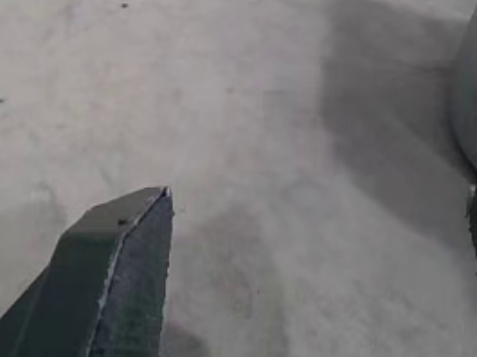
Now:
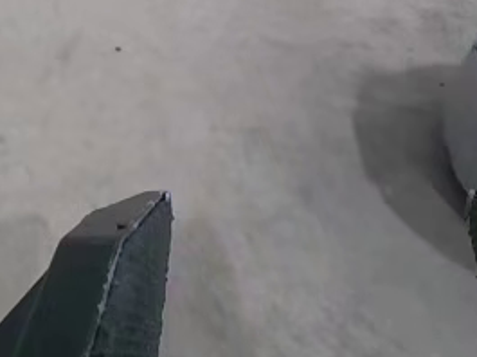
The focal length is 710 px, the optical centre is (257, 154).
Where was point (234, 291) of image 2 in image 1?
[258, 263]
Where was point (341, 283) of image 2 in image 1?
[371, 255]
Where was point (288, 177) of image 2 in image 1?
[311, 142]
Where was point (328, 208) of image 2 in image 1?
[354, 174]
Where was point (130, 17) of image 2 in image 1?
out of view
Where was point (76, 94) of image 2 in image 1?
[81, 53]
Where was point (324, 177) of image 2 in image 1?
[348, 142]
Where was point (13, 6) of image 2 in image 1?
out of view
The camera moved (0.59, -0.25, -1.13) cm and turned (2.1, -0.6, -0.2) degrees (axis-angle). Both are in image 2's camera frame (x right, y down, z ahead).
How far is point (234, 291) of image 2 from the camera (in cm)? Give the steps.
Match in image 1: (258, 263)
Lens distortion: small
Corrected for the turn = (258, 263) rotated by (-2.1, 0.6, 0.2) degrees = (265, 290)
Shift in x = 265 - 234 = 31 px
Pixels from centre = 265 - 257 = 8 px
Depth = (focal length · move right - pixels from centre · move ahead) / shift = (710 · 0.59 - 8 · (-1.13)) / 31 = (418.9 - (-9.04)) / 31 = 427.94 / 31 = 13.8 cm
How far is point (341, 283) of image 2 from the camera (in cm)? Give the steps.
Match in image 1: (371, 255)
Lens distortion: small
Corrected for the turn = (371, 255) rotated by (-2.1, 0.6, 0.2) degrees = (379, 282)
Shift in x = 379 - 341 = 38 px
Pixels from centre = 379 - 257 = 122 px
Depth = (focal length · move right - pixels from centre · move ahead) / shift = (710 · 0.59 - 122 · (-1.13)) / 38 = (418.9 - (-137.86)) / 38 = 556.76 / 38 = 14.7 cm
